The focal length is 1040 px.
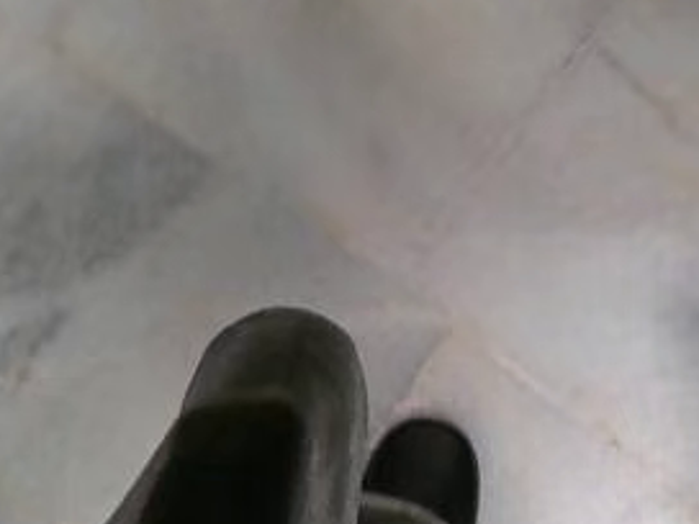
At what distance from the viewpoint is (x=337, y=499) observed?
91mm

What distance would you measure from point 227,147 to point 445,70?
14.6 centimetres

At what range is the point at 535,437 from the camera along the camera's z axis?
0.629 m

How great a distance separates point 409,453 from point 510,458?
6.48 inches

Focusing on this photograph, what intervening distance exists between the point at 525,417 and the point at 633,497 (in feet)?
0.268

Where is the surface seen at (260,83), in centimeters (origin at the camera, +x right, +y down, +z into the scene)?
(-5.4, -11.2, 67.2)

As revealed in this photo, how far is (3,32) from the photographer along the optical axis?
0.700m

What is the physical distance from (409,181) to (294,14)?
0.130 meters

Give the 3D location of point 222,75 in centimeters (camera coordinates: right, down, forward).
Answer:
(-7.9, -11.8, 67.6)

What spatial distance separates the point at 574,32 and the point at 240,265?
0.256 metres

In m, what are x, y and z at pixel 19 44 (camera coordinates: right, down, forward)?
(-0.210, -0.139, 0.698)

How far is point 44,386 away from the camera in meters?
0.676

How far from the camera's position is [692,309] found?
624mm

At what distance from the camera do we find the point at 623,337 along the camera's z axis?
0.628 m

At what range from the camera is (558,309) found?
63.4cm

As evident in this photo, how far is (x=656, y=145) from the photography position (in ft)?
2.082

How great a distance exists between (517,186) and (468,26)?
0.347 ft

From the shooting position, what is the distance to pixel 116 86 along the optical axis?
26.99 inches
